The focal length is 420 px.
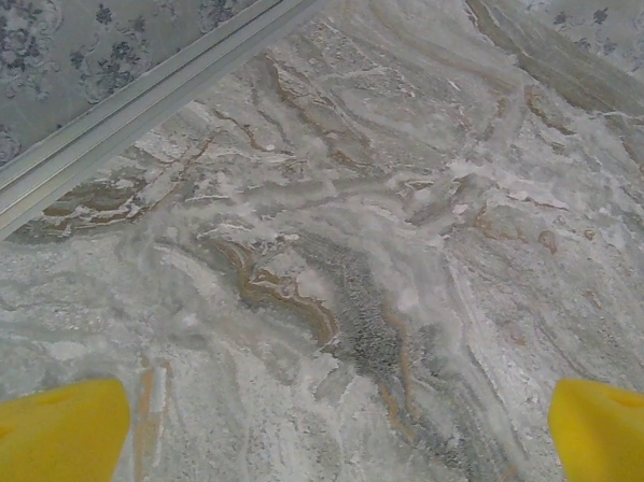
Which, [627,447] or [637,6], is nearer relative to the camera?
[627,447]

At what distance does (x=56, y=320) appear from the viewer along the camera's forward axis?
0.20m

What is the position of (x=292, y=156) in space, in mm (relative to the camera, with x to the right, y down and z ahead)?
(-18, -52, 261)

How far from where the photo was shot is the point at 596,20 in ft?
1.25

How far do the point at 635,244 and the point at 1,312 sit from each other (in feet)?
1.21

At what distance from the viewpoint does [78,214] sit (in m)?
0.22

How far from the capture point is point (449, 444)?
19.9 centimetres

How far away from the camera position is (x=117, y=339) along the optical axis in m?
0.20

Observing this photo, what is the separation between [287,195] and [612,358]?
8.23 inches

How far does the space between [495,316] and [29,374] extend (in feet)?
0.76

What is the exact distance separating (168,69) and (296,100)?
0.375 ft

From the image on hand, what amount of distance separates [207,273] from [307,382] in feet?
0.24

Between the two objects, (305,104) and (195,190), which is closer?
(195,190)

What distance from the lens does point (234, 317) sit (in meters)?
0.21

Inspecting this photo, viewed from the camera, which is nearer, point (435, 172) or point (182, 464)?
point (182, 464)

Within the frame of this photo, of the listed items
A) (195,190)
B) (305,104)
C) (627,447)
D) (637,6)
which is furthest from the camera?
(637,6)

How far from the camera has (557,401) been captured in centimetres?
9.0

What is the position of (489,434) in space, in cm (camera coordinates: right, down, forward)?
(8.3, 9.5, 20.4)

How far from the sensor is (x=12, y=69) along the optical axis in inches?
9.62

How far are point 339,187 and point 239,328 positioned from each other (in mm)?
103

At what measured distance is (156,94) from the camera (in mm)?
268

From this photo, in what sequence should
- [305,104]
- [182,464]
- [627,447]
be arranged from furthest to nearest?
[305,104] → [182,464] → [627,447]

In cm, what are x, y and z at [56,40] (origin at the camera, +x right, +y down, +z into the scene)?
(-15.9, -12.1, 25.6)
